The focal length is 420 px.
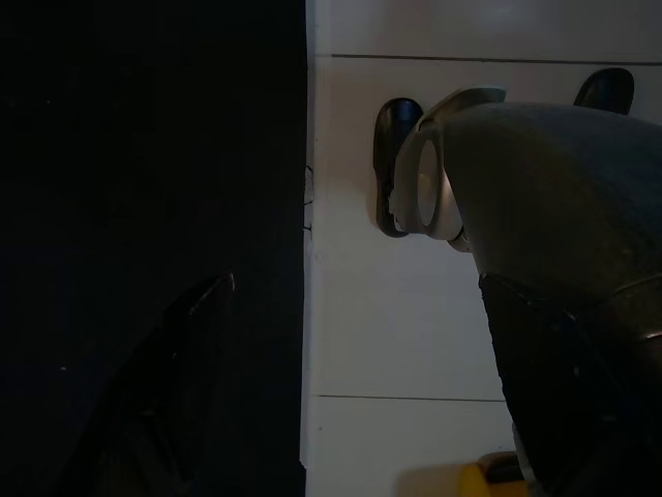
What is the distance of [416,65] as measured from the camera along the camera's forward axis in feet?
1.72

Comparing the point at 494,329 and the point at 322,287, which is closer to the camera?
the point at 494,329

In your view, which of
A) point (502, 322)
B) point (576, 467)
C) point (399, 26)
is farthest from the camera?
point (399, 26)

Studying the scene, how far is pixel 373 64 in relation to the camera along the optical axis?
0.52 metres

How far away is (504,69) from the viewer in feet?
1.72

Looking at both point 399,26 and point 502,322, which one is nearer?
point 502,322

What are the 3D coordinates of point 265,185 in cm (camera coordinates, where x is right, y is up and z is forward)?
(-8.8, 8.5, 55.5)

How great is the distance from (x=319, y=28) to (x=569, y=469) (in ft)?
1.76

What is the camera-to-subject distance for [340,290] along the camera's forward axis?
2.021 feet

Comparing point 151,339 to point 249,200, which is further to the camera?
point 249,200

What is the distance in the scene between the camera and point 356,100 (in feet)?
1.75

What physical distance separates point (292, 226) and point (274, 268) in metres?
0.07

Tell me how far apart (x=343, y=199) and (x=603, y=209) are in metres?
0.47

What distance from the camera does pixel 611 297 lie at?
0.304 ft

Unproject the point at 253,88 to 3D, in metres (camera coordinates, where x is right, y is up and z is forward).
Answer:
(-0.097, 0.201, 0.517)

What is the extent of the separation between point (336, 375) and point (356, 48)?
48.3 cm

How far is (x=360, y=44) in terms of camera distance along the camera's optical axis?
514mm

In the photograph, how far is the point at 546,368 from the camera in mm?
78

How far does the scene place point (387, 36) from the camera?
512 millimetres

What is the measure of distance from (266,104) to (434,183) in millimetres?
345

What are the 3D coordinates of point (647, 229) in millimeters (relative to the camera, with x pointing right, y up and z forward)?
(73, 5, 95)

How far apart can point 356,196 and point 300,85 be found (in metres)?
0.16

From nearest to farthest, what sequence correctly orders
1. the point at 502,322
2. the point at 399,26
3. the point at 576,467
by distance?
1. the point at 576,467
2. the point at 502,322
3. the point at 399,26
